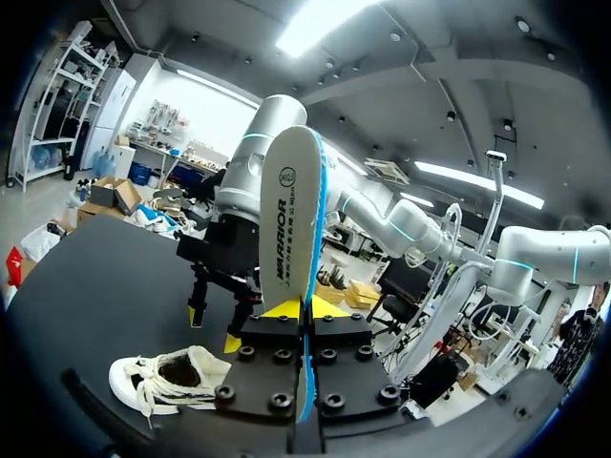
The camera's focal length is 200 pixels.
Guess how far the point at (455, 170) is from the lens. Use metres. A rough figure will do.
2.55 m
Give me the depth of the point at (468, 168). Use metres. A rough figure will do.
3.39 m
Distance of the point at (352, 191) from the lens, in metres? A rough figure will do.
0.69 m
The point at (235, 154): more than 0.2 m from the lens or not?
yes
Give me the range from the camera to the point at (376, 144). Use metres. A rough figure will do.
5.18 m
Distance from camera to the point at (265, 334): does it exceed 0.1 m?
no
